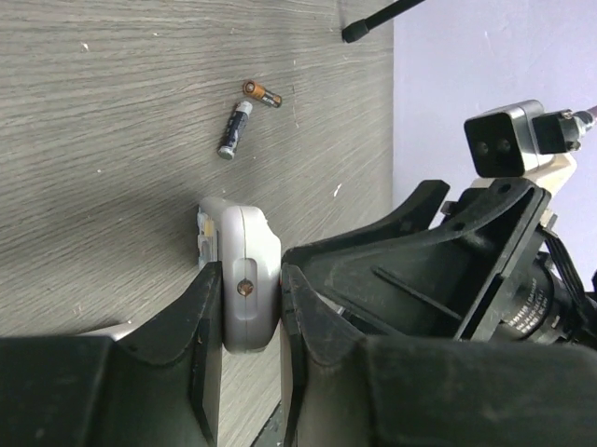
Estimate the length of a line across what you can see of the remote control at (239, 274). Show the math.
Physical span ≈ 4.5 cm
Opposite edges: (238, 205), (242, 352)
Span in the image = √((242 − 238)² + (352 − 205)²) = 147 px
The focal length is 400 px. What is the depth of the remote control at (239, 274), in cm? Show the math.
Distance = focal length × physical span ÷ span in the image = 400 × 4.5 ÷ 147 = 12.2 cm
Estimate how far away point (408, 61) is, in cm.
64.6
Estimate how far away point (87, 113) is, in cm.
17.4
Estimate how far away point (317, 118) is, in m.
0.393
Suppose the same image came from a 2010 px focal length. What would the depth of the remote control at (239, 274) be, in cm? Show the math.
Distance = focal length × physical span ÷ span in the image = 2010 × 4.5 ÷ 147 = 61.5 cm
